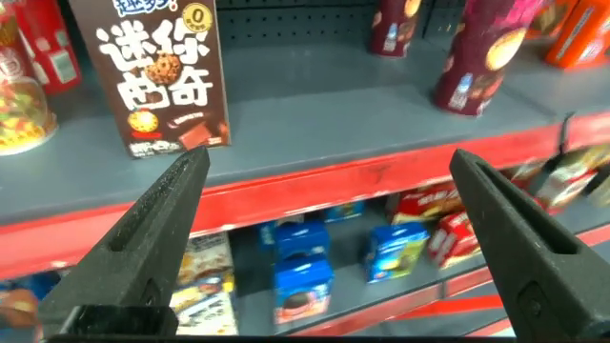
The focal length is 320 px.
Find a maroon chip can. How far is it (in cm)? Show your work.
Position in the image: (481, 66)
Edges: (456, 34), (507, 62)
Span in the image = sqrt((507 - 456)^2 + (62 - 34)^2) = 58 px
Actual span: about 6.1 cm
Depth = focal length * actual span / span in the image = 320 * 6.1 / 58 = 33.7 cm
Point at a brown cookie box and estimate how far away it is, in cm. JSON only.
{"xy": [163, 70], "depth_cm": 24.1}
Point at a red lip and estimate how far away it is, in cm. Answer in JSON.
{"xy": [315, 181], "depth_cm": 30.0}
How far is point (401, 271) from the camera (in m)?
0.66
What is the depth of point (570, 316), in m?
0.07
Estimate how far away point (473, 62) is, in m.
0.34
